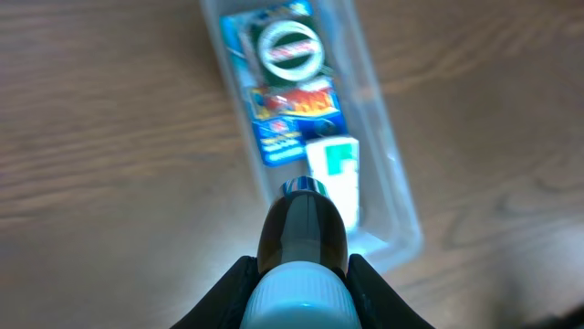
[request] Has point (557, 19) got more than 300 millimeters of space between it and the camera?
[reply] yep
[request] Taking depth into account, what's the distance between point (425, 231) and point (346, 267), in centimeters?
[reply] 34 centimeters
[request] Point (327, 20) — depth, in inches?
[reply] 15 inches
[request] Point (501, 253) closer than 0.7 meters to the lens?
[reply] yep
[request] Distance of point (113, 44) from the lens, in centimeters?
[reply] 33 centimeters
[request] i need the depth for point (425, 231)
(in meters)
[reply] 0.39 meters
